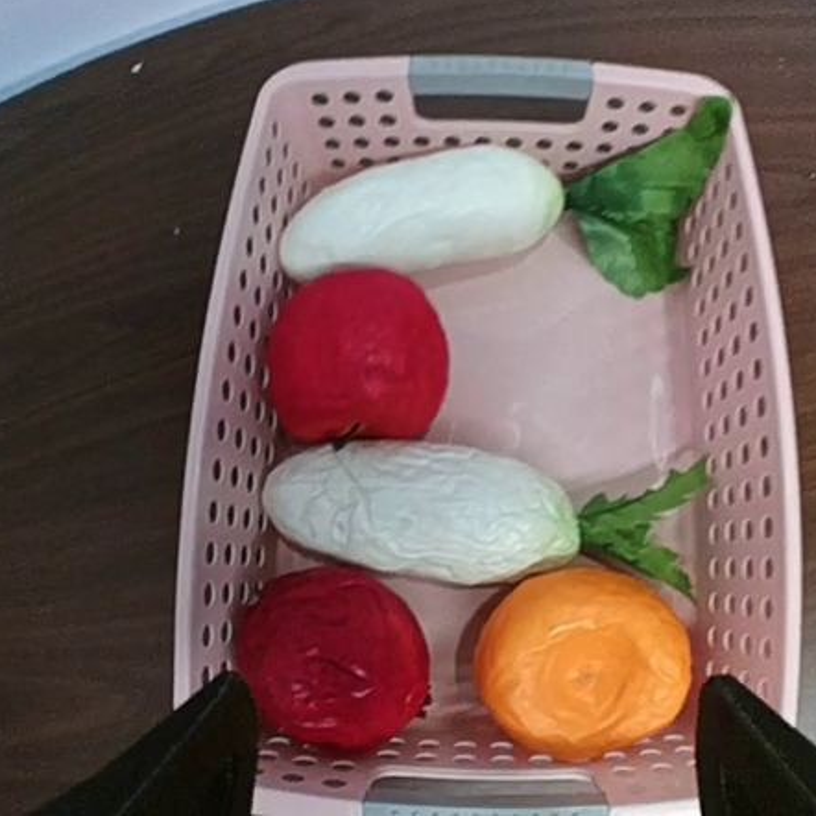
Q1. If y increases upward from the bottom of the image, is the y of the smooth orange fruit at (x=584, y=654) minus the y of the wrinkled white radish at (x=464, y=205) positive or negative?
A1. negative

Q2. If y coordinates were measured upward from the bottom edge of the photo, which of the smooth orange fruit at (x=584, y=654) or the wrinkled white radish would have the smaller y?
A2. the smooth orange fruit

